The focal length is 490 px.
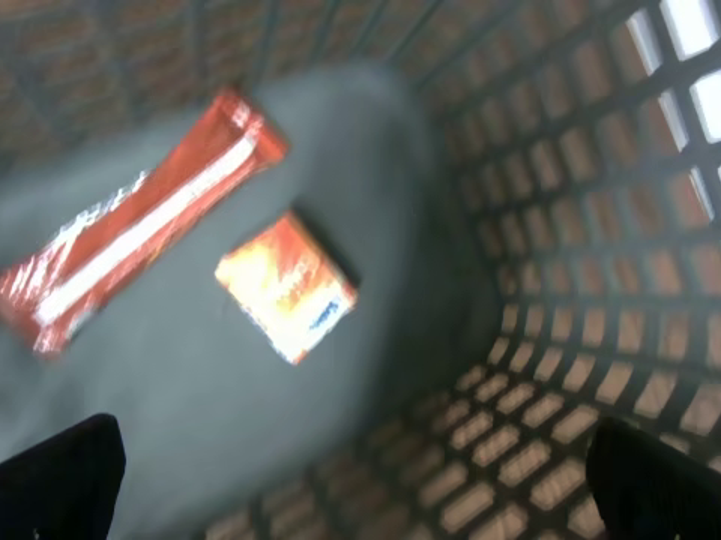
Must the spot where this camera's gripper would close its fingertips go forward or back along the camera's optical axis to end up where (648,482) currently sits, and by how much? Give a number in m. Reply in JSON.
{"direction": "back", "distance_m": 0.018}

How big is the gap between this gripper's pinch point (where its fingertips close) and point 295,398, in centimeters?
22.6

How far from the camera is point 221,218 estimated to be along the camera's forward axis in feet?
0.986

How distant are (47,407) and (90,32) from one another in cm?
20.3

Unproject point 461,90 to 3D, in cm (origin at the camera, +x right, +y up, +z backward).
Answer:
(6.2, 11.1, -30.2)

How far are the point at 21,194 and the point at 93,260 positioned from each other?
0.056 m

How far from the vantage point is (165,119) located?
0.923 ft

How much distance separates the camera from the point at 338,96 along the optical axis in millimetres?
325

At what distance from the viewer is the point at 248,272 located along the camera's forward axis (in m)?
0.283

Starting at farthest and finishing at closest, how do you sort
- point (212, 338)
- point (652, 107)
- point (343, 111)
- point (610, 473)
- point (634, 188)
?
point (343, 111)
point (212, 338)
point (634, 188)
point (652, 107)
point (610, 473)

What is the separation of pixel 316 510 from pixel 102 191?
0.218m

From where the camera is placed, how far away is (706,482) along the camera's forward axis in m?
0.067

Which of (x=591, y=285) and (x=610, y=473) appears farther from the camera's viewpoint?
(x=591, y=285)

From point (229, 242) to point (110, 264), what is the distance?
0.068 m

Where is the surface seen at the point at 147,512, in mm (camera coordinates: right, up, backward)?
(-126, -143, -283)

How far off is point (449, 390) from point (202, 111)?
0.770ft

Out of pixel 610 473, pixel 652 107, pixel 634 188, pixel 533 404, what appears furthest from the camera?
pixel 533 404

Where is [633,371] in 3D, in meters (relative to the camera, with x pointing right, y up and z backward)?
(0.140, -0.052, -0.253)

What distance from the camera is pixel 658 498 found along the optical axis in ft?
0.246

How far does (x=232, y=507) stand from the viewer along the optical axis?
0.961ft

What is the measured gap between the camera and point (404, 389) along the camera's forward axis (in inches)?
13.09

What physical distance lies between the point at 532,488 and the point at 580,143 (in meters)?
0.170

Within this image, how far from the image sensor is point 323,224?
1.053ft

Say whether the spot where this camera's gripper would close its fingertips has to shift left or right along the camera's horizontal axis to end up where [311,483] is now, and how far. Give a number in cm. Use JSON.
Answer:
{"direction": "left", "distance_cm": 2.7}

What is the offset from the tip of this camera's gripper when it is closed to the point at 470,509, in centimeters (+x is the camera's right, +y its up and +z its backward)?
(5.4, -7.9, -13.3)

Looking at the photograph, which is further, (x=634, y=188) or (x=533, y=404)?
(x=533, y=404)

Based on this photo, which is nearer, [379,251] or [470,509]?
[470,509]
